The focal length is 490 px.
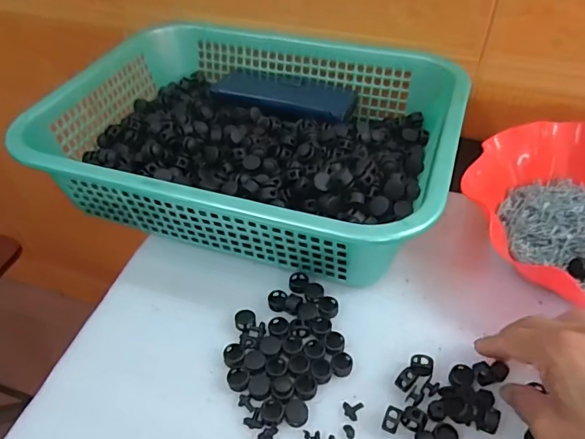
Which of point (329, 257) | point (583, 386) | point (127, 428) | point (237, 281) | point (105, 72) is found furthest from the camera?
point (105, 72)

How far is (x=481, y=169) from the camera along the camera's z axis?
45.0 centimetres

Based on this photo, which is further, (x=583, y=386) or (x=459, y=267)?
(x=459, y=267)

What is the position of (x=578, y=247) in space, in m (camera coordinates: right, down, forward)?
(0.257, 0.025, 0.438)

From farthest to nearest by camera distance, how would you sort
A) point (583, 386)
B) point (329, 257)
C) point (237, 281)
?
1. point (237, 281)
2. point (329, 257)
3. point (583, 386)

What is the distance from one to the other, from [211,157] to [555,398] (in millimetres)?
353

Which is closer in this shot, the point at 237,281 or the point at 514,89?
the point at 237,281

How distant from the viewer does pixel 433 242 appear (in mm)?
468

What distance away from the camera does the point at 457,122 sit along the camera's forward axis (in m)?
0.438

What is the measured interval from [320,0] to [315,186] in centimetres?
25.7

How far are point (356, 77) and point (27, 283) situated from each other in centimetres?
115.7

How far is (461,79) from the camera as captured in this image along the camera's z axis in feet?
1.618

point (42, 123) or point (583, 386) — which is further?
point (42, 123)

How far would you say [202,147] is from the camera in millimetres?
500

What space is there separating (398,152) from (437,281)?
0.138 metres

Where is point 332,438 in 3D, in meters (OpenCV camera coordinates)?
(0.028, 0.153, 0.340)

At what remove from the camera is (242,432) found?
0.344 m

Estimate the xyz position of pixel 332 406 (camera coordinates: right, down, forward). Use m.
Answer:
(0.029, 0.137, 0.355)

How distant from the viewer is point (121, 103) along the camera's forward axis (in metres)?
0.570

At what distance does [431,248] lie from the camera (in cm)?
46.3

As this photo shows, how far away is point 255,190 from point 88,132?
0.223m

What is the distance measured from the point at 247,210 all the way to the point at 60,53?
86.8 cm

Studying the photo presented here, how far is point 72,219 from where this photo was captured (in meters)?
1.379
